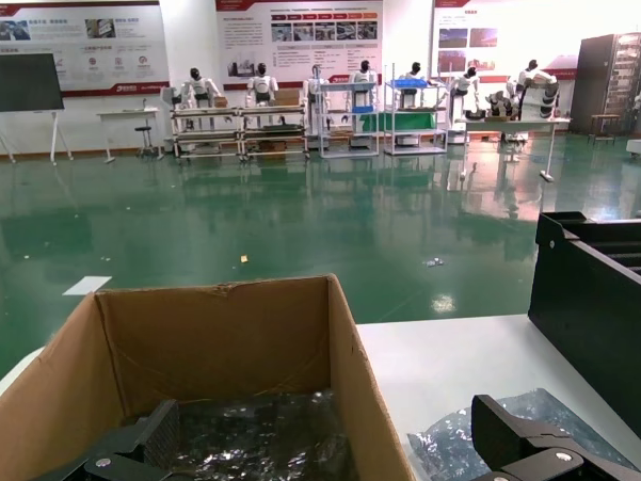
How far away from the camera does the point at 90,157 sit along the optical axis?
21.202 ft

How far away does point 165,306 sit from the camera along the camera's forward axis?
0.422 meters

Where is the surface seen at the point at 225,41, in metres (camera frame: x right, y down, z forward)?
(-1.431, -3.004, 6.198)

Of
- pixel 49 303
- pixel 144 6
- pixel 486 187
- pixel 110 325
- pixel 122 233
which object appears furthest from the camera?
pixel 144 6

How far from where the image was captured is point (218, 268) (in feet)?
9.456

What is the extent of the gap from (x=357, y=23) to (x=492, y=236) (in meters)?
4.467

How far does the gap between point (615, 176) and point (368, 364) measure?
209.90 inches

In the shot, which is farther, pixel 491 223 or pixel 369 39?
pixel 369 39

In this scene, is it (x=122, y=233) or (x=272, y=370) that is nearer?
(x=272, y=370)

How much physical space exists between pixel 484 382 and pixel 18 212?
15.859ft

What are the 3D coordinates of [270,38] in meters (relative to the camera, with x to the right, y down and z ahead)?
(-0.760, -3.051, 6.249)

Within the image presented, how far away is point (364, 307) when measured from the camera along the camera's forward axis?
7.867 feet

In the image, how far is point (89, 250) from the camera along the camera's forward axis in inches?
126.06

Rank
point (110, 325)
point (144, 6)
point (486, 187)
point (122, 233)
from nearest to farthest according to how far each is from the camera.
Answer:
1. point (110, 325)
2. point (122, 233)
3. point (486, 187)
4. point (144, 6)

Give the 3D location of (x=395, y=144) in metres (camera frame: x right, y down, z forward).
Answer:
(1.082, -1.396, 6.093)

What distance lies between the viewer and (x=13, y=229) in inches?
144.35

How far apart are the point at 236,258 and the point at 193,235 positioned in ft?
2.089

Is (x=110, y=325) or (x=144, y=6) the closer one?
(x=110, y=325)

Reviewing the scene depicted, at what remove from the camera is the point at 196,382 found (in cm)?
45.8

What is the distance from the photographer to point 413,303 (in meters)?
2.414

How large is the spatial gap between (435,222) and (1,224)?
12.983ft

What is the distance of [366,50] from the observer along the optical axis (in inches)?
250.77

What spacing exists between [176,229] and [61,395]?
336.1cm
